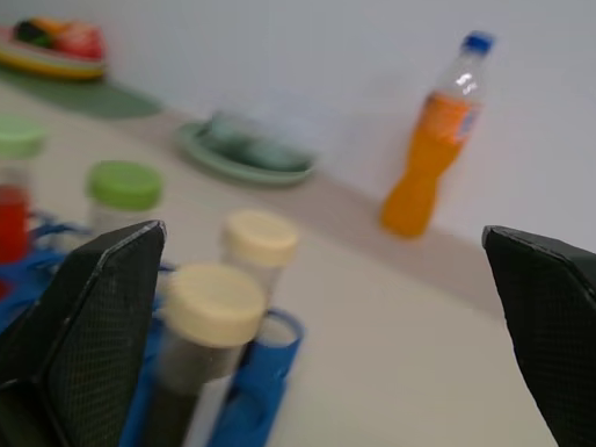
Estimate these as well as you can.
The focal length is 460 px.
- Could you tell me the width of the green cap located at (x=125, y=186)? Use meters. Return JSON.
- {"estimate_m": 0.032}
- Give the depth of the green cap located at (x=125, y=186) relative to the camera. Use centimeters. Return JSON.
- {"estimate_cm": 20.7}
